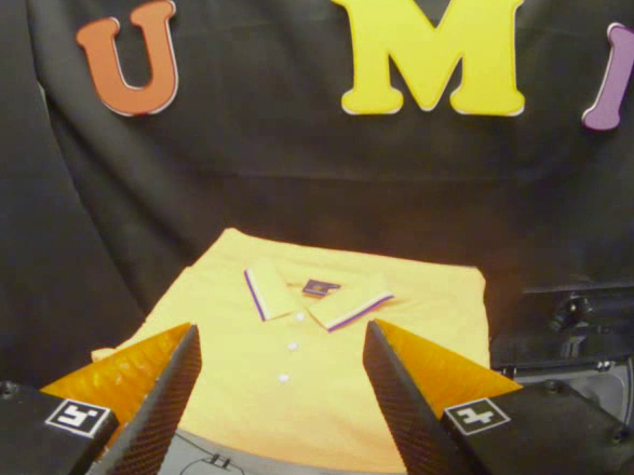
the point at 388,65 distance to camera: 0.563 m
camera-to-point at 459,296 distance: 0.385 m
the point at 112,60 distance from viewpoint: 0.629 m
